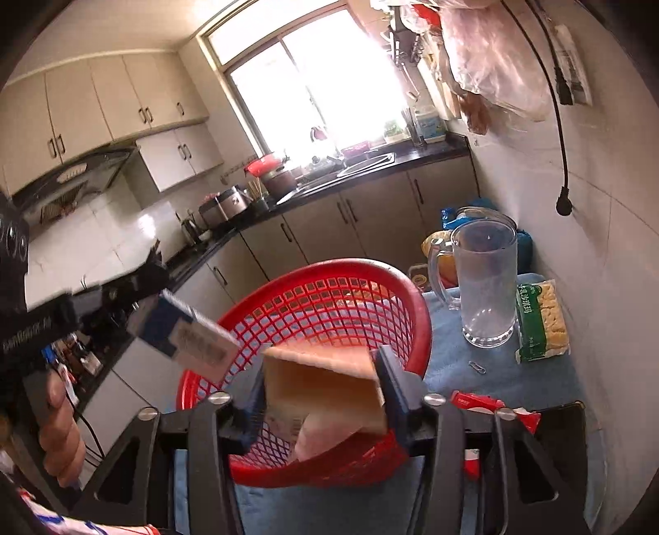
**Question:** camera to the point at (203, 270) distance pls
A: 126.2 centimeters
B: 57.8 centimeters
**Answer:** A

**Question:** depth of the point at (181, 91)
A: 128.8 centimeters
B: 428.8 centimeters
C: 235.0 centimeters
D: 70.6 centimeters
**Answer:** A

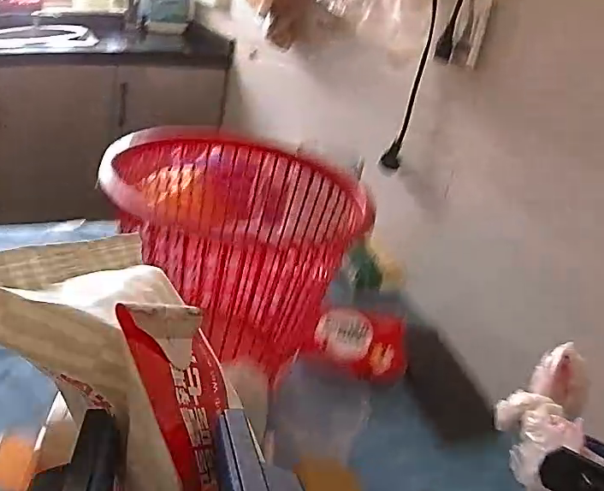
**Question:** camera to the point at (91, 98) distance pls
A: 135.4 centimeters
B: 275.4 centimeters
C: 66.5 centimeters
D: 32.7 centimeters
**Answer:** A

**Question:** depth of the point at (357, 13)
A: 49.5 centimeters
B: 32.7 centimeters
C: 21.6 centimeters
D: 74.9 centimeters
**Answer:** D

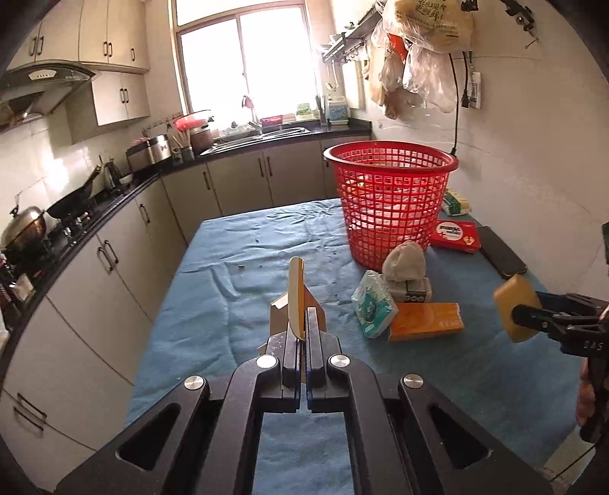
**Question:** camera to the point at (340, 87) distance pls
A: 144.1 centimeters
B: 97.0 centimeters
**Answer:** A

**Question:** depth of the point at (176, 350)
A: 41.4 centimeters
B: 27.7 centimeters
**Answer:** B

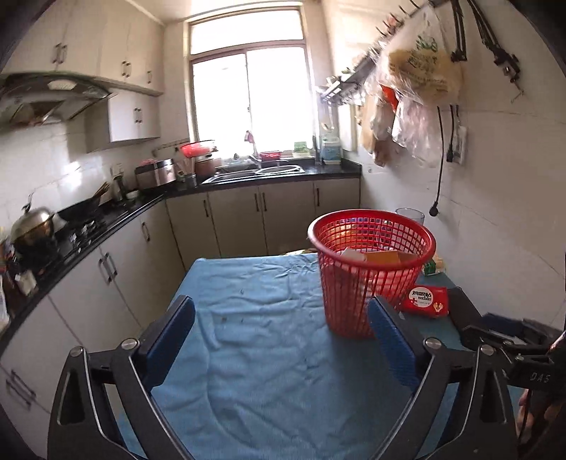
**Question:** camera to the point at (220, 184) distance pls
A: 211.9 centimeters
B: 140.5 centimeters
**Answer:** B

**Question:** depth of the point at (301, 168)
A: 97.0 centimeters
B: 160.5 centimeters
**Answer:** B

